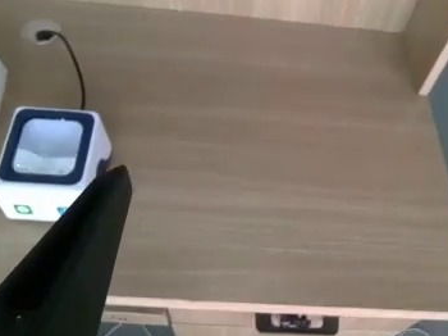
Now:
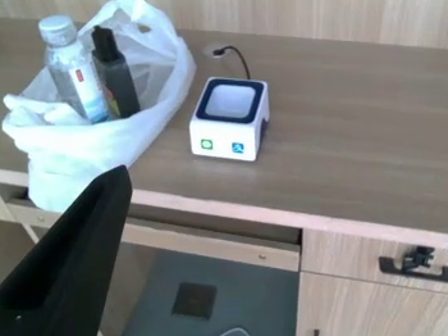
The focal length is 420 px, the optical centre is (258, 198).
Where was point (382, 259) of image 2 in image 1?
[258, 317]
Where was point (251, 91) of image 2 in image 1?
[77, 128]
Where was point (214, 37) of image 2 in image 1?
[37, 8]
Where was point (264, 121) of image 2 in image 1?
[102, 162]
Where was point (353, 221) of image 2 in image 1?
[217, 301]
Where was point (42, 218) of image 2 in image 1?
out of view
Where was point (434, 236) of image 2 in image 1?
[308, 308]
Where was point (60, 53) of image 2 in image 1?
out of view
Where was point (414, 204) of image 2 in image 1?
[287, 266]
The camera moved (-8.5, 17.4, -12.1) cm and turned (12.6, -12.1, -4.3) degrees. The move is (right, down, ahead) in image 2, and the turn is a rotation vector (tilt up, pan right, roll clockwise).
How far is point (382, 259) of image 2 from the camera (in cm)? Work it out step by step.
In image 1: (258, 317)
Lens distortion: small
Corrected for the turn = (258, 317) rotated by (-12.6, 12.1, 4.3) degrees = (339, 433)
Parallax in y = 433 - 259 = 174 px
Pixels from centre = 433 - 198 = 235 px
Depth = (focal length * move down - pixels from centre * move ahead) / parallax = (420 * 17.4 - 235 * (-12.1)) / 174 = (7308 - (-2843.5)) / 174 = 10151.5 / 174 = 58.3 cm
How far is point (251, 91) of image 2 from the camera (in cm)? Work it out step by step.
In image 1: (77, 128)
Lens distortion: small
Corrected for the turn = (77, 128) rotated by (-12.6, 12.1, 4.3) degrees = (179, 214)
Parallax in y = 214 - 91 = 123 px
Pixels from centre = 214 - 198 = 16 px
Depth = (focal length * move down - pixels from centre * move ahead) / parallax = (420 * 17.4 - 16 * (-12.1)) / 123 = (7308 - (-193.6)) / 123 = 7501.6 / 123 = 61.0 cm
